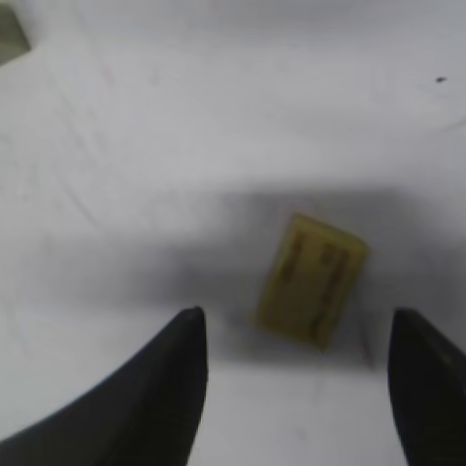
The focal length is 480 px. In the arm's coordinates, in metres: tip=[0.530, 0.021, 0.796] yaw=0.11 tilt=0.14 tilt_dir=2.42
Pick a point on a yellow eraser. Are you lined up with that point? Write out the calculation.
Yellow eraser: at (313, 281)
Where the gripper would land: (301, 319)
Offset right in the picture ≈ 0.002 m
Offset up in the picture ≈ 0.012 m
Picture right, in the arm's axes = (cos(yaw), sin(yaw)) = (cos(0.11), sin(0.11)) = (0.994, 0.110)
Picture up, in the arm's axes = (-sin(yaw), cos(yaw)) = (-0.110, 0.994)
Move = offset right × picture right + offset up × picture up = 0.002 × (0.994, 0.110) + 0.012 × (-0.110, 0.994) = (0.001, 0.012) m
Goal = tip + move = (0.530, 0.021) + (0.001, 0.012) = (0.531, 0.033) m
Length of the move = √(0.001² + 0.012²) = 0.012 m
Lined up (within 0.02 m)? 0.012 < 0.02, so yes
